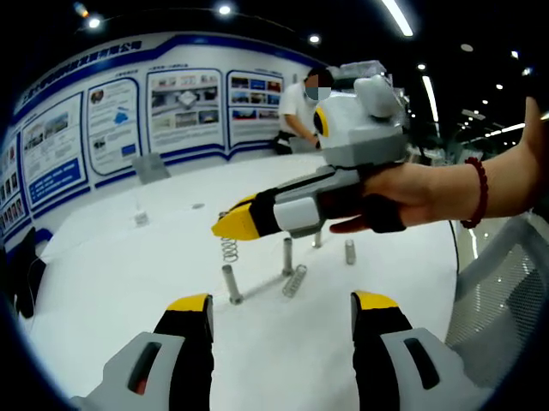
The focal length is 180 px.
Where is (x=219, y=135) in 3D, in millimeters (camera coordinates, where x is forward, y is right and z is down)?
(2088, -751, -941)

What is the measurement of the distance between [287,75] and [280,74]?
14.6 cm

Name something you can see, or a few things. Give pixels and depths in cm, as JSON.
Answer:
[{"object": "pins", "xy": [230, 283], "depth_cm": 18.7}]

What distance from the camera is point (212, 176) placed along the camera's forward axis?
2.694 feet

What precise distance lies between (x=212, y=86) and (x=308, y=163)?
1754 mm

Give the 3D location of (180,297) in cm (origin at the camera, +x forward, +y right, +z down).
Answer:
(20.1, -13.3, 12.0)

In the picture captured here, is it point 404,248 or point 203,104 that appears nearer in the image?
point 404,248

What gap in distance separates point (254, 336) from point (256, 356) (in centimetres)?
2.6

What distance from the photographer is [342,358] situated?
127 mm

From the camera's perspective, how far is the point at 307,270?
25.6cm

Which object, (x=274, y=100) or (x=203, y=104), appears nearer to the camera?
(x=203, y=104)

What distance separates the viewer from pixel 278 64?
7.108 feet

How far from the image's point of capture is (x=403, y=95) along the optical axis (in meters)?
2.251

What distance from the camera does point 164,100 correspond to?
4.806ft

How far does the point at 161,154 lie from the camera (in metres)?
1.703

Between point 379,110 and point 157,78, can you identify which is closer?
point 379,110

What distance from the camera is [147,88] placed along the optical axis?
4.169 ft

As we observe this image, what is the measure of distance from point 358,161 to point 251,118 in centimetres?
251.9
